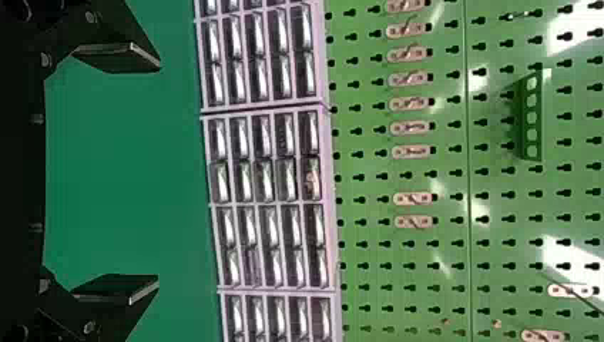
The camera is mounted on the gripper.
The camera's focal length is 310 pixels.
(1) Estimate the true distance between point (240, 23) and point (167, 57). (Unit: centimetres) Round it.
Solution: Best guess: 14 cm.
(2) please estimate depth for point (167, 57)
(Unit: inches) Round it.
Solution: Looks like 19 in.
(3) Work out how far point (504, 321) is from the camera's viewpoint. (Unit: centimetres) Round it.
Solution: It's roughly 64 cm from the lens.
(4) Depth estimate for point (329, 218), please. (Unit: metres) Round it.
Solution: Point (329, 218) sits about 0.58 m away.
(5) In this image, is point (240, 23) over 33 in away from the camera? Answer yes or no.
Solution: no
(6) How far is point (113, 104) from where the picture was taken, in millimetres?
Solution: I'd estimate 379 mm.
